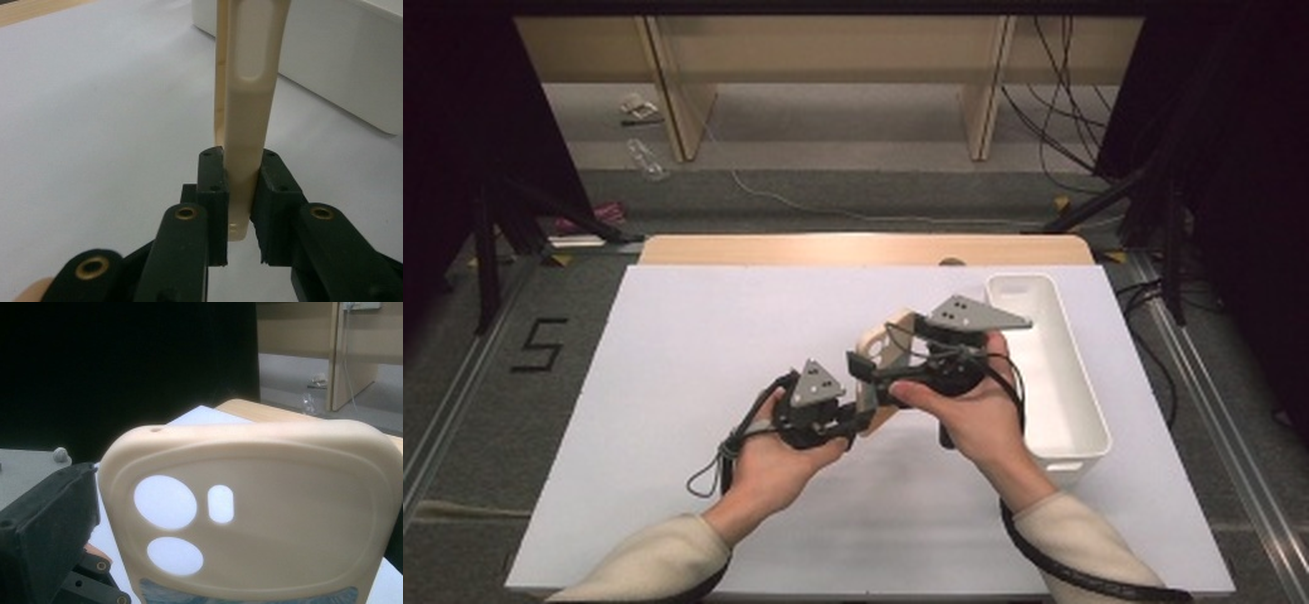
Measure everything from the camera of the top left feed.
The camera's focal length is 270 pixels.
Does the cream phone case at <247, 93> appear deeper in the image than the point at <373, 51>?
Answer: no
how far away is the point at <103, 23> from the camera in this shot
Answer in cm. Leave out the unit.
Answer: 33.5
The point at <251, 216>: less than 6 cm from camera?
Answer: no
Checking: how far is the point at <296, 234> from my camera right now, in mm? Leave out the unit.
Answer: 74
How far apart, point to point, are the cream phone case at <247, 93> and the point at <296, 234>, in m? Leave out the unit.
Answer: 0.041
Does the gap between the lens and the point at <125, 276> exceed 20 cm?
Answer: no
